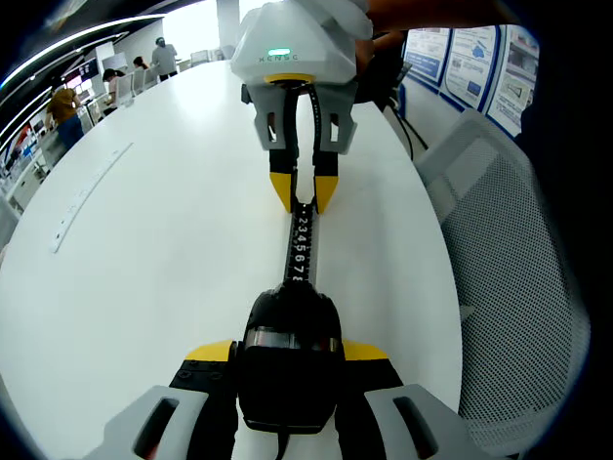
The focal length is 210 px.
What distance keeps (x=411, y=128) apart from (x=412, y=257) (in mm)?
2619

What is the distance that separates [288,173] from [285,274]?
92mm

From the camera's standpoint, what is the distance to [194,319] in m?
0.145

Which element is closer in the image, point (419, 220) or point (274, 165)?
point (274, 165)

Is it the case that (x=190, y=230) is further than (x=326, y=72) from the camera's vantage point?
Yes

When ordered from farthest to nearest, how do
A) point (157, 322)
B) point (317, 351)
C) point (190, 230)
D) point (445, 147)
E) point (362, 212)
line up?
point (445, 147) → point (362, 212) → point (190, 230) → point (157, 322) → point (317, 351)

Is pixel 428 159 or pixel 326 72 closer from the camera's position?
pixel 326 72

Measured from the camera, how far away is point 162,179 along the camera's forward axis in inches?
9.70

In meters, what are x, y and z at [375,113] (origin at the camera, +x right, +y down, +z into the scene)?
(0.178, -0.298, 0.449)

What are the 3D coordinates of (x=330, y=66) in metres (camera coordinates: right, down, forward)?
(0.013, -0.081, 0.079)

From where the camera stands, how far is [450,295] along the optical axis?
0.585 feet

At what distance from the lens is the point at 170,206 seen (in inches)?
8.50

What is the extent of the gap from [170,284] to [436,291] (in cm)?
26.8

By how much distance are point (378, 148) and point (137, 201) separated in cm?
39.3

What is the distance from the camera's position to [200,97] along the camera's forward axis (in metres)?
0.488

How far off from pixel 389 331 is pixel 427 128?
2.479m

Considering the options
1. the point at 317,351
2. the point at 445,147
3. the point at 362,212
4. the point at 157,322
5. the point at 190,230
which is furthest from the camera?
the point at 445,147

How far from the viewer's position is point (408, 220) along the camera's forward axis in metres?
0.234

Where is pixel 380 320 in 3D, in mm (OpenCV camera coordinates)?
(65, 78, 161)

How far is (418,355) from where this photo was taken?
14.1 centimetres

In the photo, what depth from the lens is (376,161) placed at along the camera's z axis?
30.2cm

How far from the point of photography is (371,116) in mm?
431

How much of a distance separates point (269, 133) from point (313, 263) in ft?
0.405
